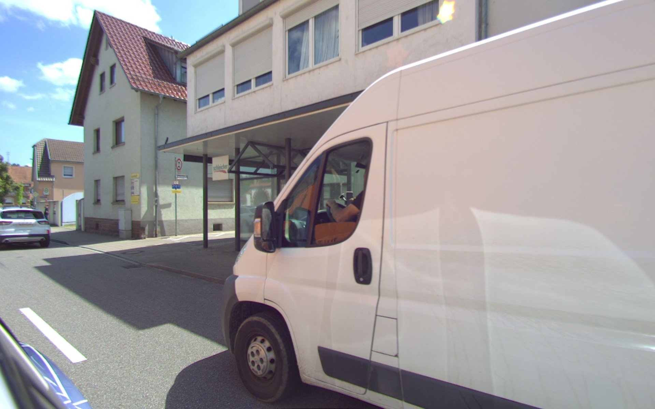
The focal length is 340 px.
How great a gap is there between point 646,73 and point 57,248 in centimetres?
1763

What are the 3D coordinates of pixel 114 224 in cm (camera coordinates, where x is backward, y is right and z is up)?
(-1792, -1096, -110)

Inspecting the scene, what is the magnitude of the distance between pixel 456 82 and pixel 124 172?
18.5 m

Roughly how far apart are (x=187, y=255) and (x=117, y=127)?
11.1m

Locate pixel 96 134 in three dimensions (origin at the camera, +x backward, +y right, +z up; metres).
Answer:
(-20.41, -13.54, 4.00)

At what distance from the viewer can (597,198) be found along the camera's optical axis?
4.69ft

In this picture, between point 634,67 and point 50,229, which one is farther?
point 50,229

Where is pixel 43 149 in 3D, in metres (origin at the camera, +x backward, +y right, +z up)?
(-41.55, -34.06, 6.44)

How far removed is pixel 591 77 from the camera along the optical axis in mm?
1469

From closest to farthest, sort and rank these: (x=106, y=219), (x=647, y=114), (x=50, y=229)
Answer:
1. (x=647, y=114)
2. (x=50, y=229)
3. (x=106, y=219)

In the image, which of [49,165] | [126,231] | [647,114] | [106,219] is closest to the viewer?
[647,114]

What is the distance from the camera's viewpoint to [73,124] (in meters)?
21.6

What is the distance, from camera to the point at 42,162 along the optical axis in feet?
133

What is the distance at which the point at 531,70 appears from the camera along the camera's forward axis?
5.35ft

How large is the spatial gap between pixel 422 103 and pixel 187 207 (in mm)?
17187

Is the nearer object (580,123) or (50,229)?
(580,123)

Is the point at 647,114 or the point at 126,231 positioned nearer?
the point at 647,114

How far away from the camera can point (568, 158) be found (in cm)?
151

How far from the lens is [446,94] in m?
1.88

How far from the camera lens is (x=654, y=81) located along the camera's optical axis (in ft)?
4.43

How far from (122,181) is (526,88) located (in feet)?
64.2

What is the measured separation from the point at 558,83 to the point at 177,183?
17337 mm

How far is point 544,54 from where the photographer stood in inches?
63.5
